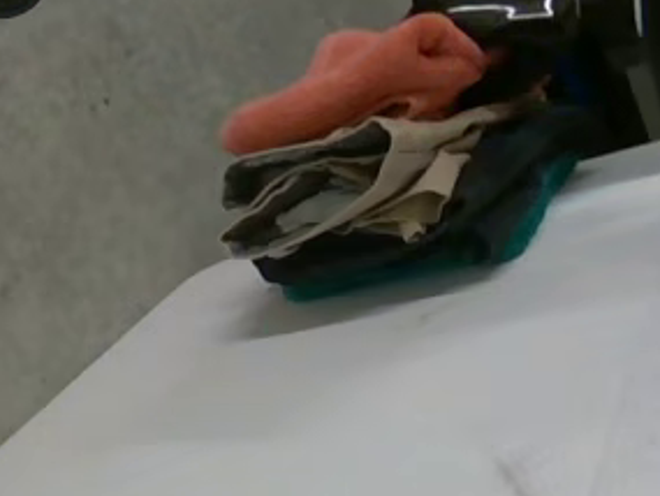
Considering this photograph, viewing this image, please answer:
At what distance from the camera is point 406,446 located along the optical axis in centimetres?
47.8

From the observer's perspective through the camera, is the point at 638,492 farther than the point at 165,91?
No

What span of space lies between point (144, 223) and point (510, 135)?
0.451 metres

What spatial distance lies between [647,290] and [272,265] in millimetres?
296

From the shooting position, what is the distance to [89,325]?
87.7cm

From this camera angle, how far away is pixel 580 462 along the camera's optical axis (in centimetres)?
40.5

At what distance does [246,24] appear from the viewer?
1185mm

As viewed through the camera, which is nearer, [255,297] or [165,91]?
[255,297]

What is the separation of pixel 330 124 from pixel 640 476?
0.341 meters

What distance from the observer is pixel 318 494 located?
1.543 ft

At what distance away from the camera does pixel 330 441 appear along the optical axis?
516 millimetres

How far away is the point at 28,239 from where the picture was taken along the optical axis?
83.7 centimetres

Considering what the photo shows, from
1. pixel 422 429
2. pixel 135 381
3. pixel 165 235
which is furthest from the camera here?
pixel 165 235

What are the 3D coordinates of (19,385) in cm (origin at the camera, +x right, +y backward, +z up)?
(-27.9, -79.8, -12.4)

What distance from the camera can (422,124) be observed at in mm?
612

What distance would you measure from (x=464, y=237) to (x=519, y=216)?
0.043 m

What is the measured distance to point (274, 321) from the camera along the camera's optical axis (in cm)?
73.9

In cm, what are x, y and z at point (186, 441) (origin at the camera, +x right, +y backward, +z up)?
(-9.6, -60.0, -12.9)

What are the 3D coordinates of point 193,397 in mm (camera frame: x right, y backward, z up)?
(-101, -663, -110)

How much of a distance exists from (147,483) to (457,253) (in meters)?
0.266

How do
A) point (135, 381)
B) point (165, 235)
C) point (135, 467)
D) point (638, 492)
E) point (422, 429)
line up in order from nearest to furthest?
point (638, 492), point (422, 429), point (135, 467), point (135, 381), point (165, 235)

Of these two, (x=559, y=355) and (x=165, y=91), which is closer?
(x=559, y=355)

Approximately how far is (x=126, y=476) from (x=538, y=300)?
28.8 cm
